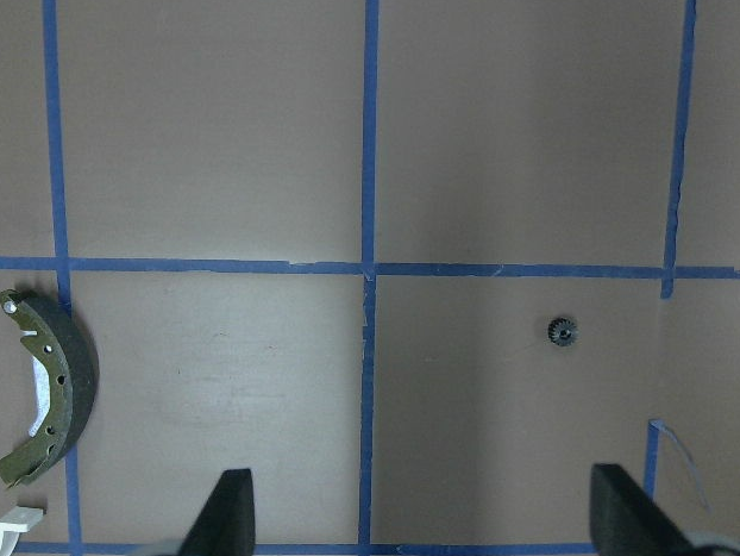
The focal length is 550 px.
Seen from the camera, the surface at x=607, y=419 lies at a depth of 45.7 centimeters.
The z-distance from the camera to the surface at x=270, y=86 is 42.1 centimeters.
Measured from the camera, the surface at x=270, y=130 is 42.5 centimeters away.
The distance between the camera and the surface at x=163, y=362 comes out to 44.5 centimeters.
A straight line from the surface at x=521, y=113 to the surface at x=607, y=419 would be 26.0 centimeters long.
